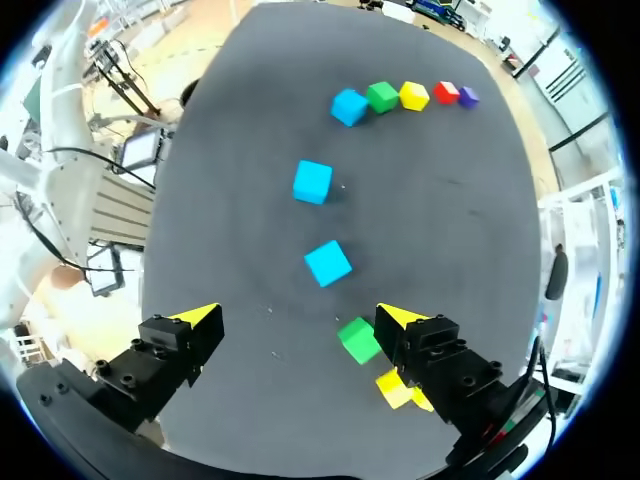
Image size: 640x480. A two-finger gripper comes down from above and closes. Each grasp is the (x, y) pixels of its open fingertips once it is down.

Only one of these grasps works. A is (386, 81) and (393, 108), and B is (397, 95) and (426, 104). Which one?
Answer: B

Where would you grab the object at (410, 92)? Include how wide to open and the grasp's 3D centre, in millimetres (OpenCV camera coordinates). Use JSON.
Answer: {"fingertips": [[399, 85], [424, 113]], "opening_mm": 57, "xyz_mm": [151, -192, 230]}

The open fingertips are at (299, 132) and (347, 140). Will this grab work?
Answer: No

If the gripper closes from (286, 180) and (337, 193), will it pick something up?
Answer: Yes

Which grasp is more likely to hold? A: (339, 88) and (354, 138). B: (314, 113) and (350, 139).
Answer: A

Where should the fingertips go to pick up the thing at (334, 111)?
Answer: [[331, 100], [366, 123]]

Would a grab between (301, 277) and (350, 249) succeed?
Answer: Yes

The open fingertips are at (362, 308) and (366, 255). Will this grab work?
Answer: No

